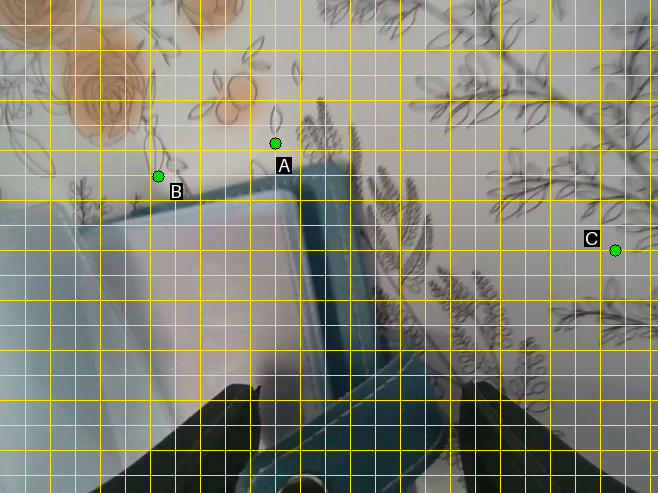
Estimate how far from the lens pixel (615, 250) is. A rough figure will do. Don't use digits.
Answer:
Nine centimetres
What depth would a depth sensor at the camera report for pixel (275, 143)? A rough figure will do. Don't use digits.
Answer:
Eleven centimetres
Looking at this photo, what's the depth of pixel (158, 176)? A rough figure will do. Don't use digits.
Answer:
Twelve centimetres
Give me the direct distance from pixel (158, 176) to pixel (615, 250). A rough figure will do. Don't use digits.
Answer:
Eleven centimetres
